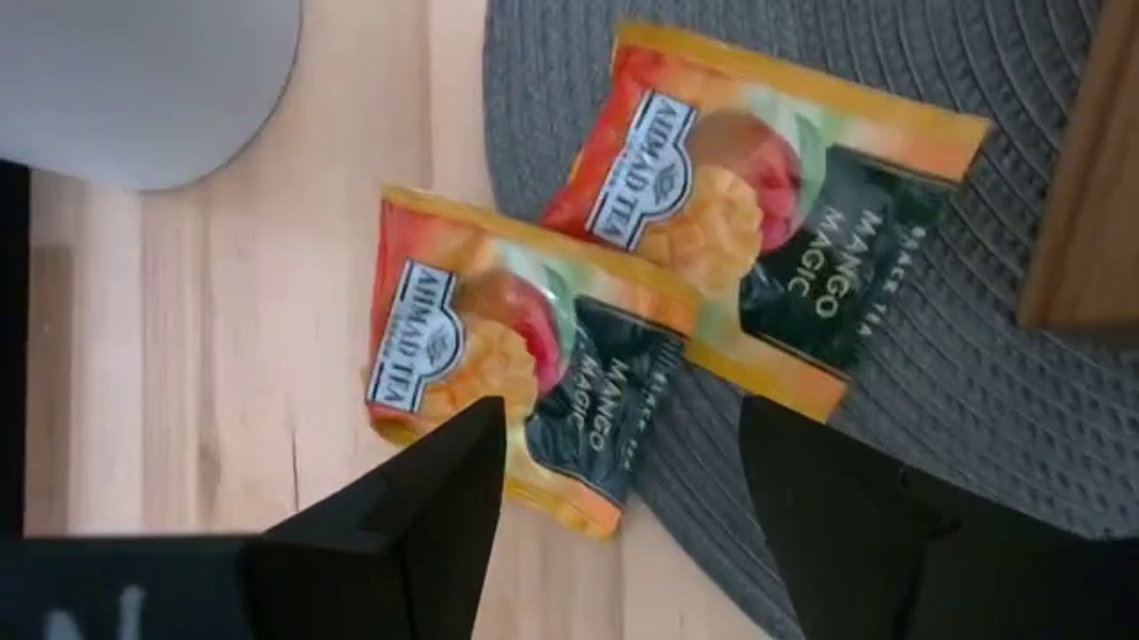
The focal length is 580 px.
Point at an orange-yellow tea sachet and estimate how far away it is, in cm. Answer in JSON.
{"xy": [527, 317], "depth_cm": 12.1}
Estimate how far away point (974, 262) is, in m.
0.114
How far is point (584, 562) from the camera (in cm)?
13.2
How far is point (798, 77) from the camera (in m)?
0.116
